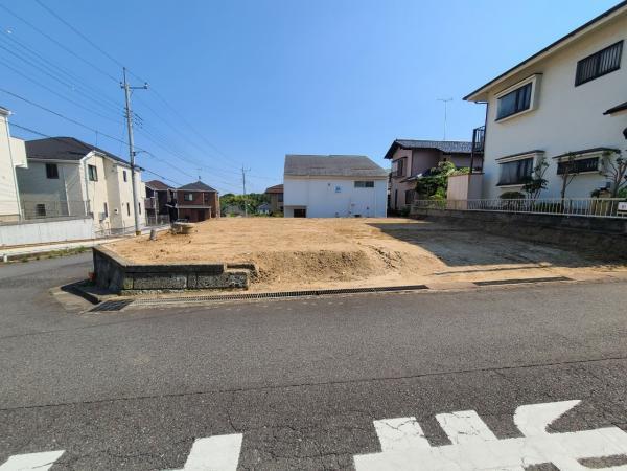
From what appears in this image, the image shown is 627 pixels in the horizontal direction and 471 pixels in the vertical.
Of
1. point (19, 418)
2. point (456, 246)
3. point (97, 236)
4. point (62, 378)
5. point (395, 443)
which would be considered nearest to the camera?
point (395, 443)

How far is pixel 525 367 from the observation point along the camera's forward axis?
260 centimetres

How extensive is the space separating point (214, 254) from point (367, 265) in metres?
3.44

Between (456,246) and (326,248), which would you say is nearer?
(326,248)

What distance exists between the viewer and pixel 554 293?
4617 millimetres

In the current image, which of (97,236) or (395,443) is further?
(97,236)

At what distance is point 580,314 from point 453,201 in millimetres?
12935

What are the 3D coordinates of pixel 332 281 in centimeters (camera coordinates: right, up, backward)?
(39, -91, -575)

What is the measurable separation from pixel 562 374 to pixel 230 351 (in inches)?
122

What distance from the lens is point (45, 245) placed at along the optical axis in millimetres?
16188

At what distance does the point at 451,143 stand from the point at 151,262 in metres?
28.3

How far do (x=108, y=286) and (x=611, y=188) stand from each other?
14.1 metres

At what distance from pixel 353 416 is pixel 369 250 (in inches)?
209

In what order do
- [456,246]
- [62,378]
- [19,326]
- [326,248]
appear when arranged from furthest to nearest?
[456,246] → [326,248] → [19,326] → [62,378]

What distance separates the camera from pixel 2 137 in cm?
1712

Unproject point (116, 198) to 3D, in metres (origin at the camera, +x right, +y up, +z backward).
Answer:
(-18.72, 3.53, -27.20)

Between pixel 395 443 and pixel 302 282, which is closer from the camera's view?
pixel 395 443

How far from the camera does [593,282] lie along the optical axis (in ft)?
17.0

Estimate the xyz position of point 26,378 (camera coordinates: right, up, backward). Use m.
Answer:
(-2.68, -1.33, -2.68)

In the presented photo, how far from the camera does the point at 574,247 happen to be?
25.6 ft

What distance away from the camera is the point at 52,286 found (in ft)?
24.3

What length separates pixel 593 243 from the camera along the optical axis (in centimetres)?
740

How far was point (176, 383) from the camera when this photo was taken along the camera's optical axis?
2.52m
